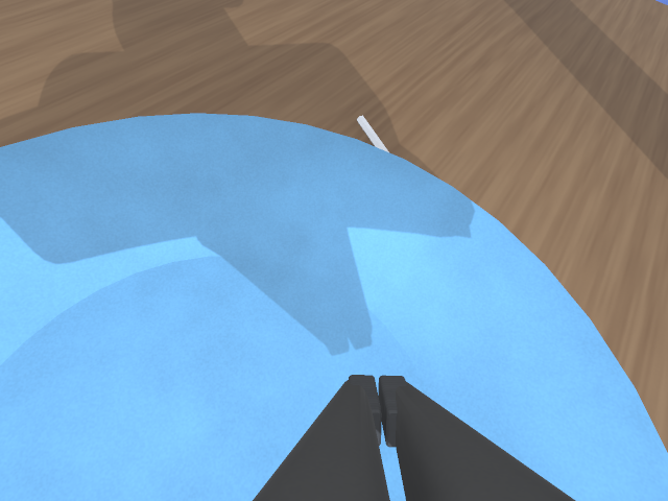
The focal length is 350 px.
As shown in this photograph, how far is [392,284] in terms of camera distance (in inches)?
4.67

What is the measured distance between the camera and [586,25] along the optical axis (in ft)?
0.876

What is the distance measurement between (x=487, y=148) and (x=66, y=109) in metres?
0.195

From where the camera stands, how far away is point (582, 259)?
0.480 feet

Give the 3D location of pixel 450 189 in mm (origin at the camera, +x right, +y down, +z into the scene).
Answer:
(41, -21, 123)

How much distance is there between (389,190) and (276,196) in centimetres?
4.1

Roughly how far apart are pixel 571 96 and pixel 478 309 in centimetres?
18.0

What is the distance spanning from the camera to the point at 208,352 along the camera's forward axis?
103 millimetres

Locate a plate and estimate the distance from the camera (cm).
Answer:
[264, 308], 11.2 cm

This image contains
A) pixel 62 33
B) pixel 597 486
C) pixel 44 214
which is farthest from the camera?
pixel 62 33

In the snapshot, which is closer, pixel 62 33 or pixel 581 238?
pixel 581 238

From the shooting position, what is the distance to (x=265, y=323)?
110mm

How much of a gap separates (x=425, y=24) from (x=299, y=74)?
10.9 centimetres

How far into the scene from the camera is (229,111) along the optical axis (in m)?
0.164

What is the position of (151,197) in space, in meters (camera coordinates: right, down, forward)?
(-0.062, -0.018, 0.118)

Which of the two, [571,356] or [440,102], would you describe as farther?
[440,102]

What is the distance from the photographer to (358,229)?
12.4 cm

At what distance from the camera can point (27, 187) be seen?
0.349 ft
